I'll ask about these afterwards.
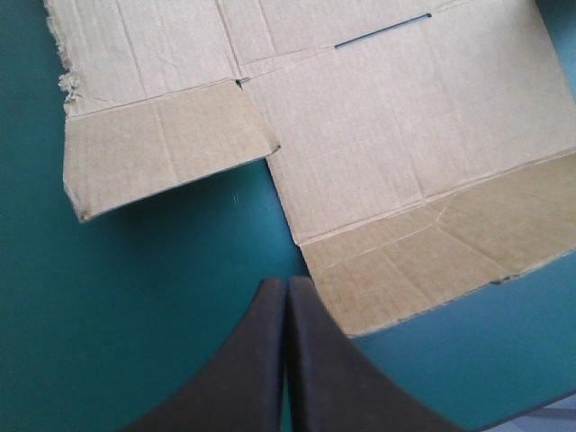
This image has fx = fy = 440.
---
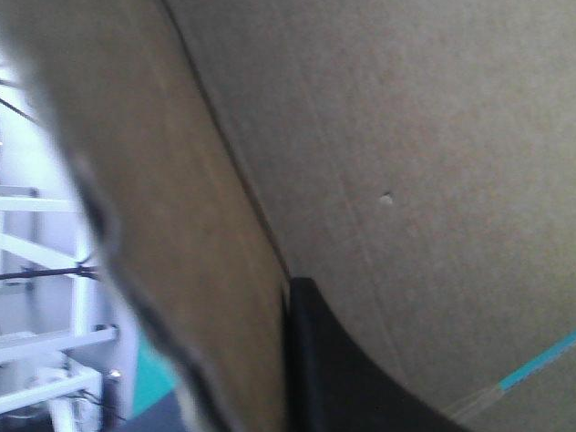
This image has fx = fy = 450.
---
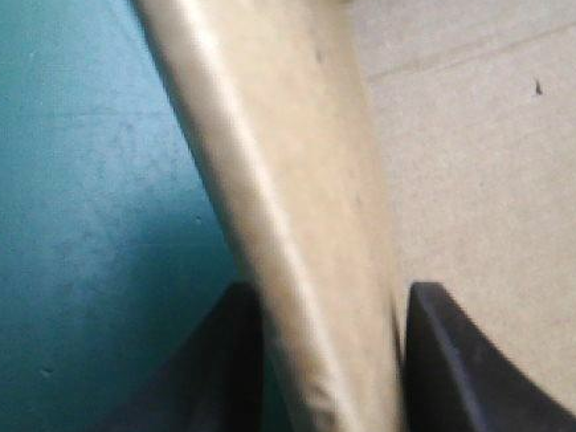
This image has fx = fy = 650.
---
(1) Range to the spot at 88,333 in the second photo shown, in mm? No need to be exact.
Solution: around 2260mm
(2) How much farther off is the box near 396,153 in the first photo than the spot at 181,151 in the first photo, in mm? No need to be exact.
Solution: around 48mm
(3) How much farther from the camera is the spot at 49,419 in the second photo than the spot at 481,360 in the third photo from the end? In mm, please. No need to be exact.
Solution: 2045mm
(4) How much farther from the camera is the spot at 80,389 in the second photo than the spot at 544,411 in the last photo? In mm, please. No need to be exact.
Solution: 2189mm
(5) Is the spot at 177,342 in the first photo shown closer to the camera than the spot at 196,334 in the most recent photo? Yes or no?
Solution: no
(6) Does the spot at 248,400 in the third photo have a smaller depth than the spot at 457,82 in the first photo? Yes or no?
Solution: yes
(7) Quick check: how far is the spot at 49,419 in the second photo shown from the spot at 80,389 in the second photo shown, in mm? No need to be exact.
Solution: around 220mm
